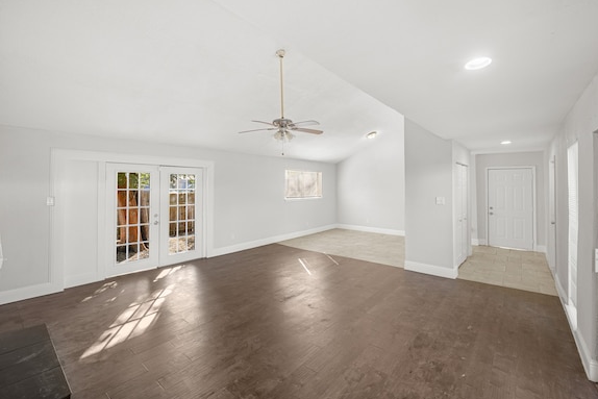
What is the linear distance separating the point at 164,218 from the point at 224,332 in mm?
3208

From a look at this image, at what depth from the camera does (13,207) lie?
369cm

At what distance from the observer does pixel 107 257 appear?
461 cm

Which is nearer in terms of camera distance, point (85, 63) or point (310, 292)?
point (85, 63)

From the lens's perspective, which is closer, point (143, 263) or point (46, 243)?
point (46, 243)

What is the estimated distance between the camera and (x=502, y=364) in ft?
7.20

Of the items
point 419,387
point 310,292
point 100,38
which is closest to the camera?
point 419,387

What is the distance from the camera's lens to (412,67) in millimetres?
1806

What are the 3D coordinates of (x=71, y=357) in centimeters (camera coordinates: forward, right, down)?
(248, -204, 142)

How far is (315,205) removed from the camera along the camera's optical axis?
8.66 m

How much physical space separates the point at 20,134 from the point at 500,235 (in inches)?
358

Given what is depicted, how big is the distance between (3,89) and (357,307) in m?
4.75

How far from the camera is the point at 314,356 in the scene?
2368 mm

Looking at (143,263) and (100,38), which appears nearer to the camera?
(100,38)

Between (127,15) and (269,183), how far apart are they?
5045 millimetres

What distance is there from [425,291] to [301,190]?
5.33m

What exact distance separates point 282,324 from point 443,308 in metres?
1.97

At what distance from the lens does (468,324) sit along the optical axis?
2.81m

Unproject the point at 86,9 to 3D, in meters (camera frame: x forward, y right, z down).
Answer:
(2.21, -1.75, -1.58)

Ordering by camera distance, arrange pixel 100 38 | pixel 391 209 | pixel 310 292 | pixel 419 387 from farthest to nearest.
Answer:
pixel 391 209, pixel 310 292, pixel 100 38, pixel 419 387

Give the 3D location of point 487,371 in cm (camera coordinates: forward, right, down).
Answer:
(211, 154, 140)

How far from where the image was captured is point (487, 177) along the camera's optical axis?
616cm

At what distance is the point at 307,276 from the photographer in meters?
4.53
